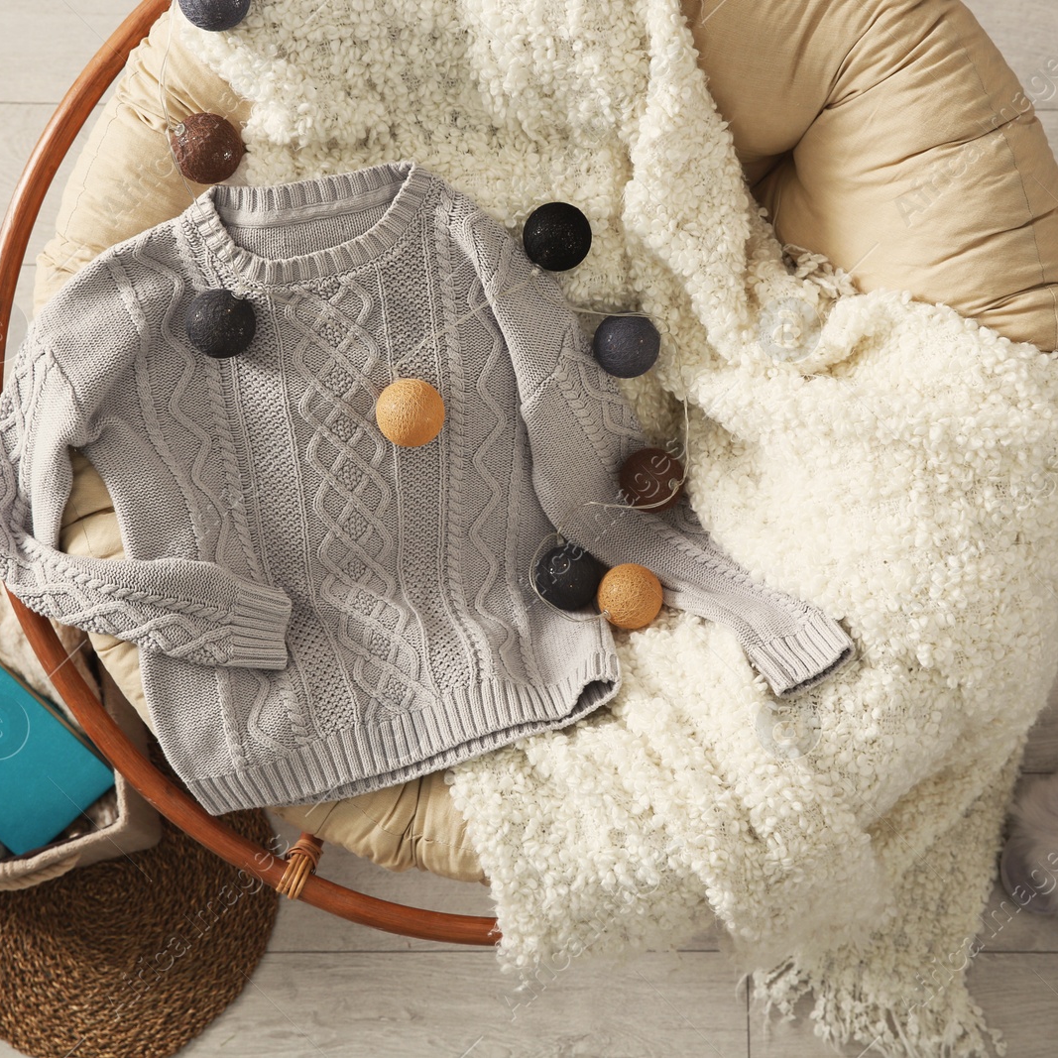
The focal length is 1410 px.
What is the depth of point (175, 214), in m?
1.356
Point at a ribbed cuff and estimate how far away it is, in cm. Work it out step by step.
Pixel: (802, 653)
Endpoints: (758, 671), (847, 635)
Size in pixels = sqrt((847 - 758)**2 + (671 - 635)**2) = 96 px
True size ~ 9.0 cm
Distance = focal length * true size / size in pixels = 1410 * 9.0 / 96 = 132.2 cm
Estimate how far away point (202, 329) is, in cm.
129.1
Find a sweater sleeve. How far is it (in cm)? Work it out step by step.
Pixel: (599, 508)
Endpoints: (488, 270), (799, 689)
Size in pixels = sqrt((799 - 488)**2 + (689 - 270)**2) = 522 px
True size ~ 52.1 cm
Distance = focal length * true size / size in pixels = 1410 * 52.1 / 522 = 140.7 cm
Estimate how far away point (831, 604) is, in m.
1.335
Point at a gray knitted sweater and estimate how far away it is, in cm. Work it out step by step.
Pixel: (336, 519)
Endpoints: (19, 367), (825, 671)
Size in pixels = sqrt((825 - 19)**2 + (671 - 367)**2) = 861 px
True size ~ 82.7 cm
Distance = focal length * true size / size in pixels = 1410 * 82.7 / 861 = 135.4 cm
